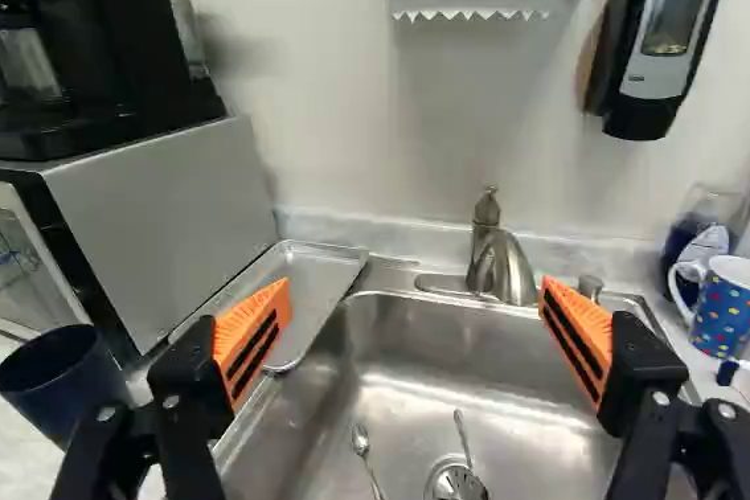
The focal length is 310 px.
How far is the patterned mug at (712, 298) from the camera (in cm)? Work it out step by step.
True size ≈ 12.8 cm
Endpoints: (689, 328), (744, 258)
Size in the image = sqrt((744 - 689)^2 + (328 - 258)^2) = 89 px
Depth = focal length * true size / size in the image = 310 * 12.8 / 89 = 44.6 cm
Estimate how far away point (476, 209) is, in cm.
54.2
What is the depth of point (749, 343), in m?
0.43
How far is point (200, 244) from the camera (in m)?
0.53
